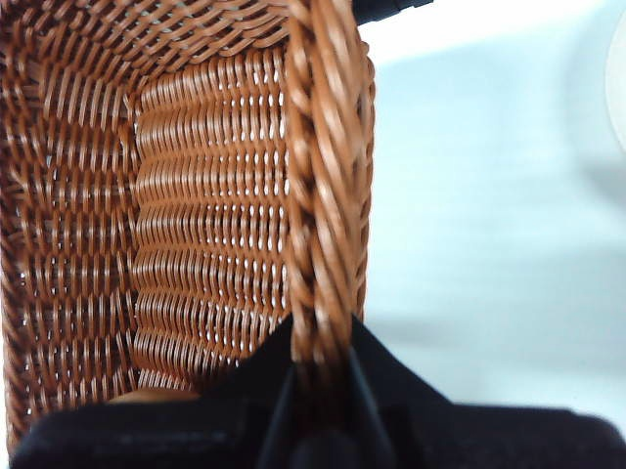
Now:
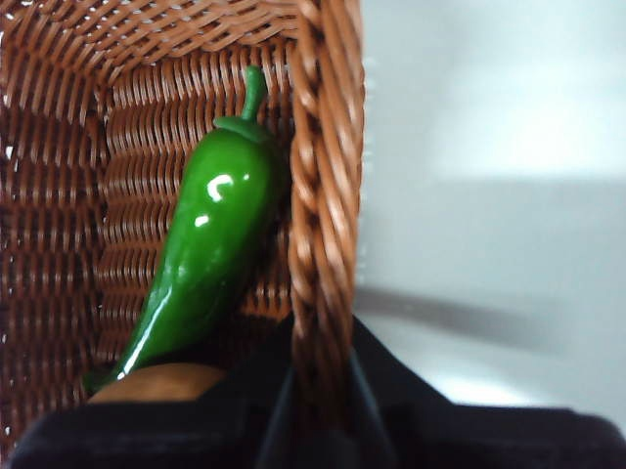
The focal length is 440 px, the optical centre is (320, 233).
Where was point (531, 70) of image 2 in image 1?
[371, 290]
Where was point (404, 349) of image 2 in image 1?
hidden
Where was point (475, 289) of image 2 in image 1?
hidden
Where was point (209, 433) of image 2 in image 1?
on the gripper
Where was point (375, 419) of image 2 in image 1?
on the gripper
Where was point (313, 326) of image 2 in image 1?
moved
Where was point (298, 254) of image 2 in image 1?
moved
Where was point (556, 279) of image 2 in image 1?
hidden
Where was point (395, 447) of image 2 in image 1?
on the gripper
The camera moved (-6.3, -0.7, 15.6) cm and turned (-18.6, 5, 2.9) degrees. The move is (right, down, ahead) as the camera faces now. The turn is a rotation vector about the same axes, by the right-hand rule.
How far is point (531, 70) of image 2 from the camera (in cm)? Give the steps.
Match in image 1: (371, 290)
Lens distortion: small
With the camera's turn undone = (371, 290) rotated by (18.6, -5, -2.9) degrees = (332, 144)
Shift in x = 332 − 531 = -199 px
Pixels from centre = 332 − 320 = 12 px
Depth = (focal length × move right − pixels from centre × move ahead) / shift = (440 × (-6.3) − 12 × 15.6) / (-199) = (-2772 − 187.2) / (-199) = -2959.2 / (-199) = 14.9 cm
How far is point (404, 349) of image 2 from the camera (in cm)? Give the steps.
Match in image 1: hidden, so can't triangulate
Depth by eye ≈ 17.1 cm
